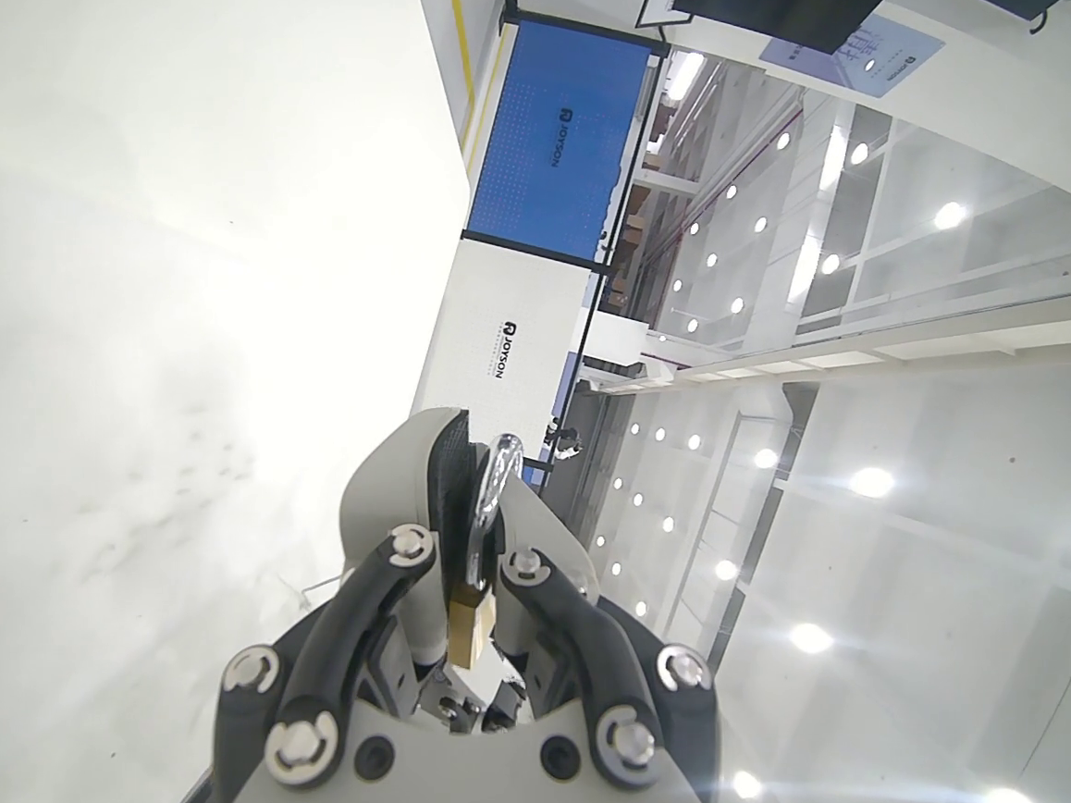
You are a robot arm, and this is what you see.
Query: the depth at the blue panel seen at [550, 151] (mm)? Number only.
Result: 2922
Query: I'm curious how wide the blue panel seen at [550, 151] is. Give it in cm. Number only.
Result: 90.4
